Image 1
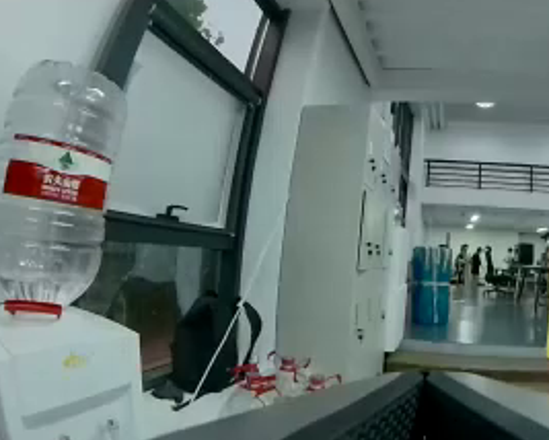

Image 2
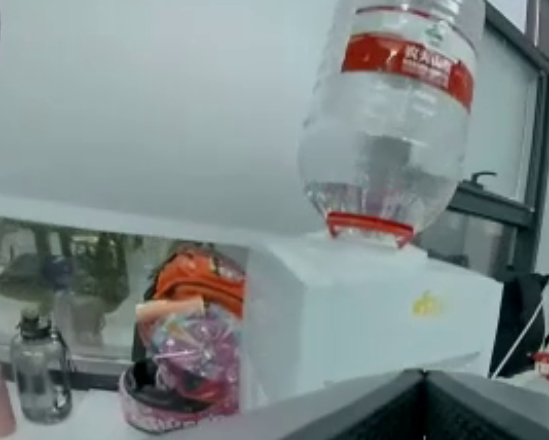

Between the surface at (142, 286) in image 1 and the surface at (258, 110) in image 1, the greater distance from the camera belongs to the surface at (258, 110) in image 1.
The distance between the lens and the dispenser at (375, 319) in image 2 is 0.27 metres.
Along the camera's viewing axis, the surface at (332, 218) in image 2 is 0.36 metres out.
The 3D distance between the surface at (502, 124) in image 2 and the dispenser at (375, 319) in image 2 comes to 1.25 metres.
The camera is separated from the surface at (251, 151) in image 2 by 0.85 metres.
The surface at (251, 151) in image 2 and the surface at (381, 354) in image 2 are 0.67 metres apart.
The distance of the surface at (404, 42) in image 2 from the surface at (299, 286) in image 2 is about 0.30 metres.
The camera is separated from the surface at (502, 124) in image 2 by 1.04 metres.
